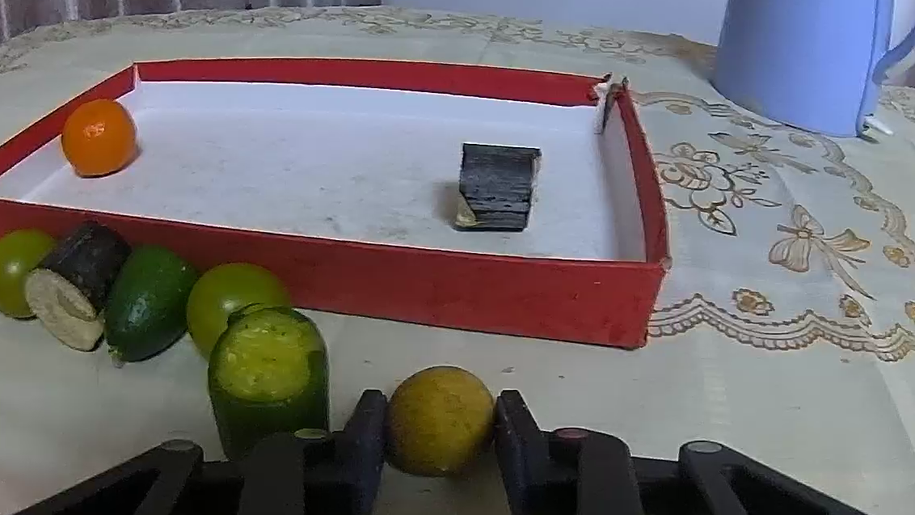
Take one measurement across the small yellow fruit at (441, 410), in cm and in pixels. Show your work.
True span ≈ 2.6 cm
Edge pixels: (441, 366), (441, 477)
Span in pixels = 477 - 366 = 111 px
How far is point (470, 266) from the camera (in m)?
0.186
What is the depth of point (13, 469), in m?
0.138
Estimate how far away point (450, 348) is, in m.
0.199
